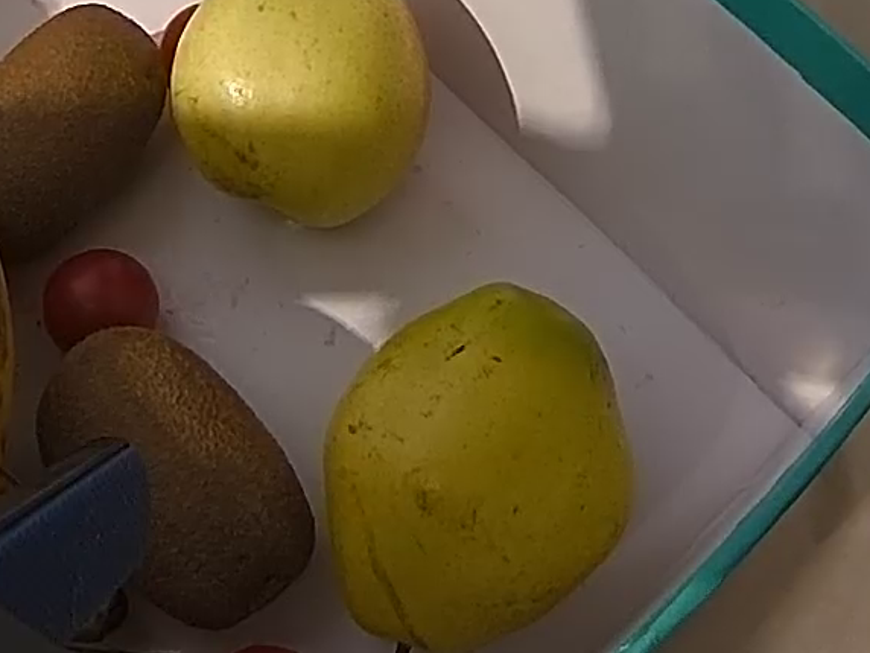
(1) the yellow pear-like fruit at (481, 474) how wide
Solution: I'd estimate 59 mm.
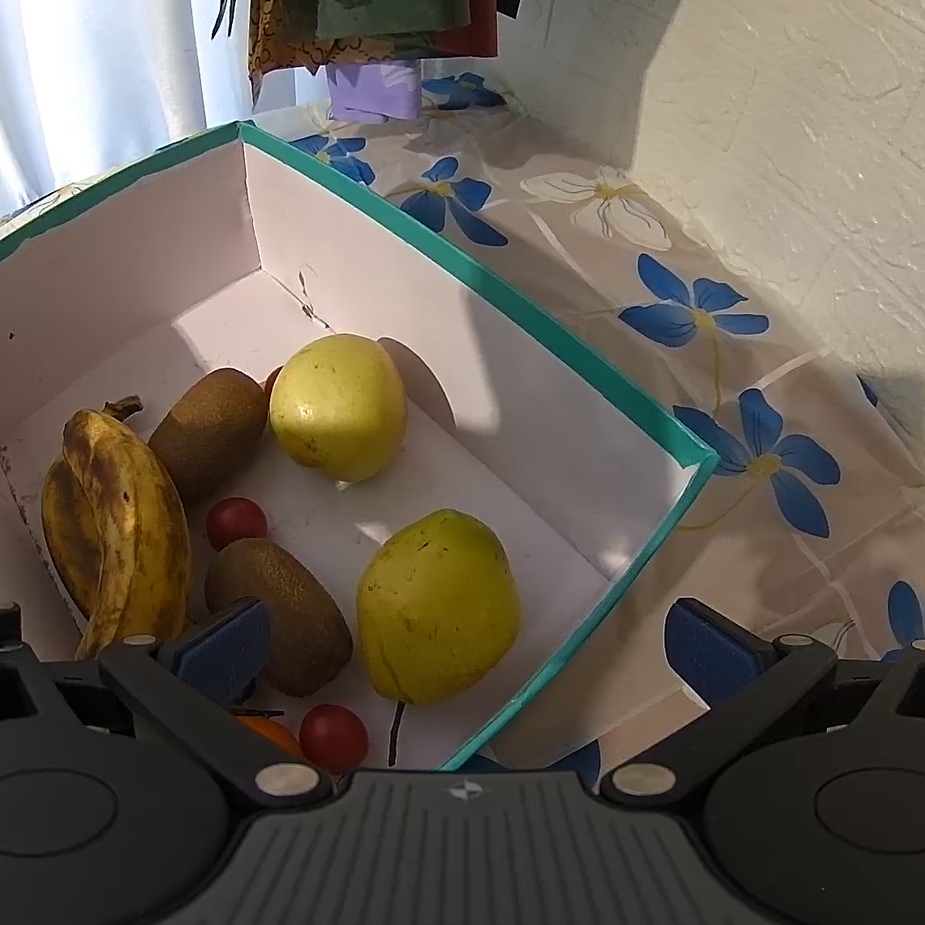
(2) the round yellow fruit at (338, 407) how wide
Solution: I'd estimate 60 mm.
